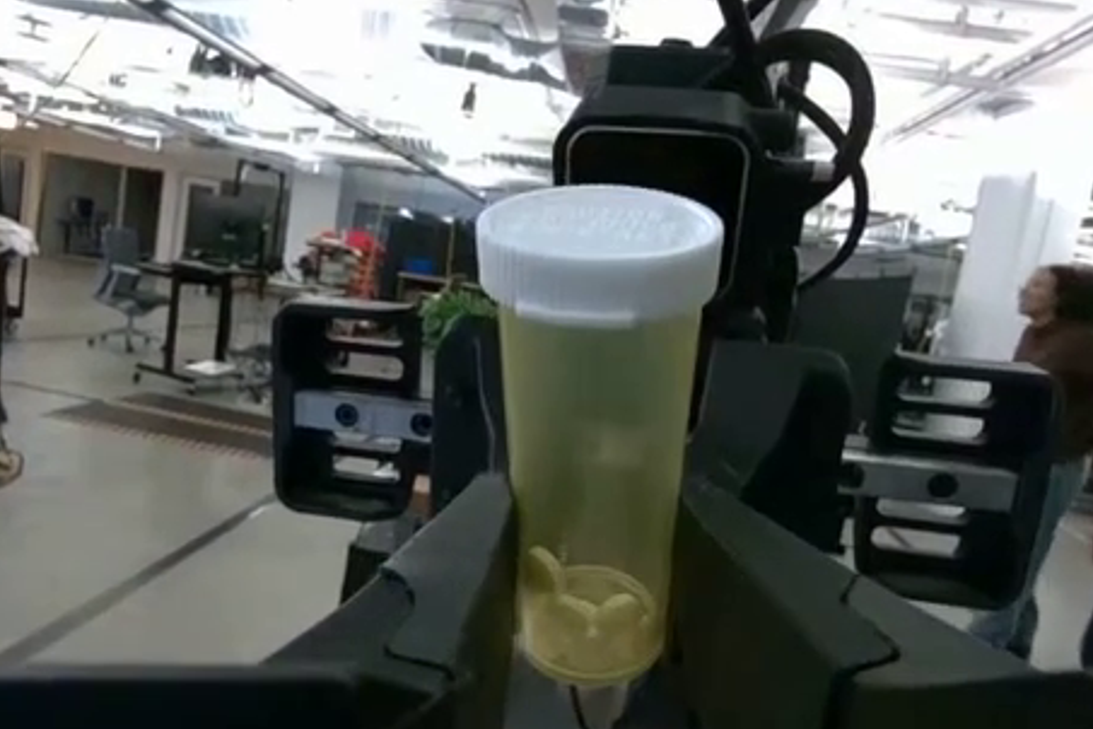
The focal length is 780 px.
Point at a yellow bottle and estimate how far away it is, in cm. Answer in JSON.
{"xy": [601, 254], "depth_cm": 8.2}
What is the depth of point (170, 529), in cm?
320.4
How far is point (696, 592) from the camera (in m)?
0.090
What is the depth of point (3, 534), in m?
2.914
